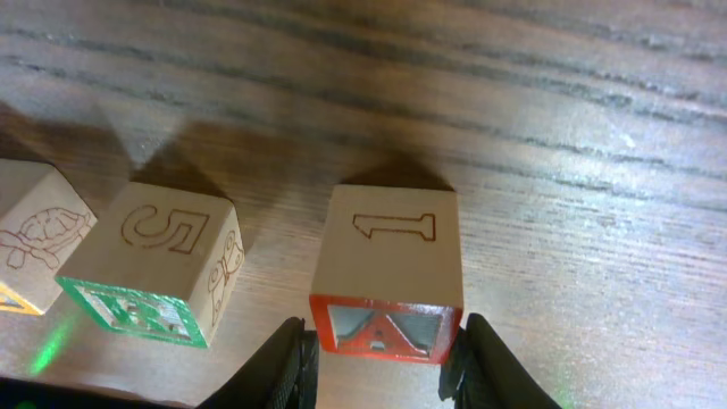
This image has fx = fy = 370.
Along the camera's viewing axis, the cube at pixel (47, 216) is 9.8 centimeters out.
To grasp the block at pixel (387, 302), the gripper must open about 3.1 centimeters.
